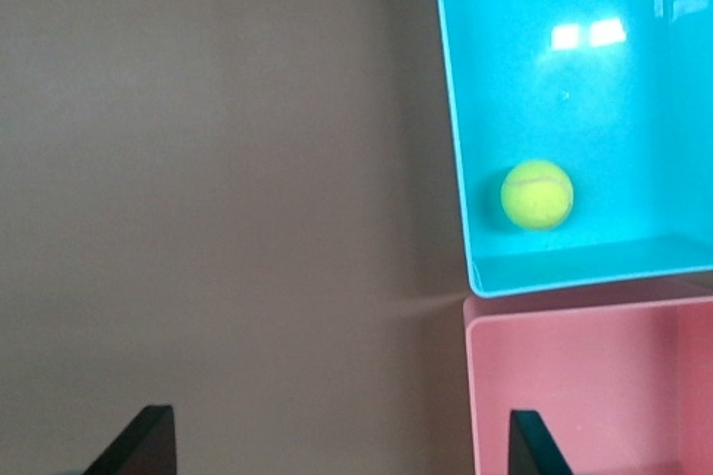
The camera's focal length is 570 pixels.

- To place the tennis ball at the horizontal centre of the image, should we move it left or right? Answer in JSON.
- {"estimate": "left"}
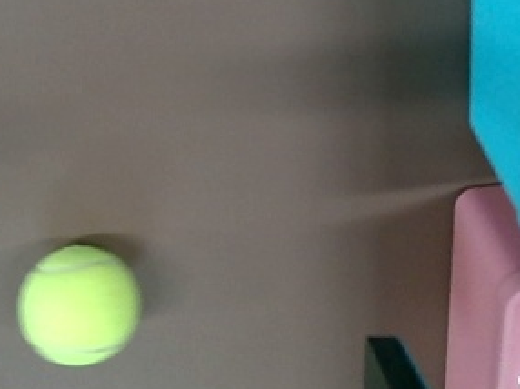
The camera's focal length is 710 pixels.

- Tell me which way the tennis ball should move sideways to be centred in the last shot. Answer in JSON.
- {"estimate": "right"}
